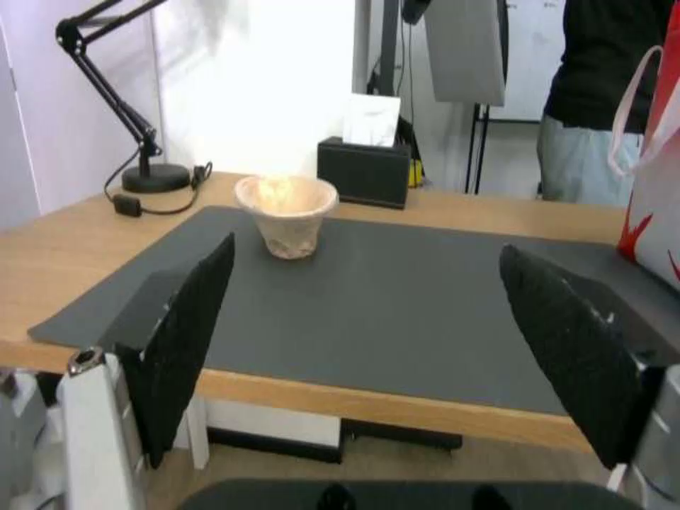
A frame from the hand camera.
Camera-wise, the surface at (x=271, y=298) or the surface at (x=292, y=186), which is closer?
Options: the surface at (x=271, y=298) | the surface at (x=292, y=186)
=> the surface at (x=271, y=298)
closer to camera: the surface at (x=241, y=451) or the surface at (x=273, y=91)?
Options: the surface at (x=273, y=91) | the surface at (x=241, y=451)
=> the surface at (x=273, y=91)
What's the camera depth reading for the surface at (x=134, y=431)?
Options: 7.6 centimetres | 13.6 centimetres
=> 7.6 centimetres
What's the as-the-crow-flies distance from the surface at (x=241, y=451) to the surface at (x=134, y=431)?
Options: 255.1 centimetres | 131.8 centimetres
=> 131.8 centimetres
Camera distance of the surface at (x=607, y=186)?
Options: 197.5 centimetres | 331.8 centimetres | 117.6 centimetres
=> 117.6 centimetres
